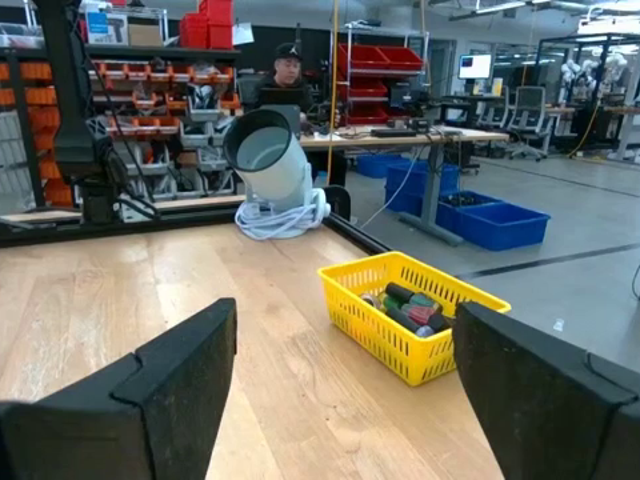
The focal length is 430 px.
Tell me: the surface at (142, 370) or the surface at (567, 75), which is nearer the camera?
The surface at (142, 370)
Tell me: the surface at (222, 80) or the surface at (582, 146), which is nearer the camera?
The surface at (222, 80)
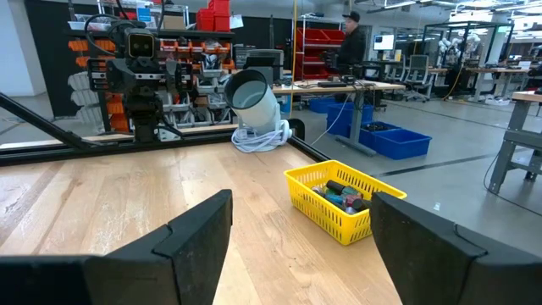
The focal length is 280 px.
Tell me: the surface at (255, 257) or the surface at (312, 57), which is nearer the camera?
The surface at (255, 257)
Tell me: the surface at (283, 209) or the surface at (318, 119), which is nearer the camera?
The surface at (283, 209)
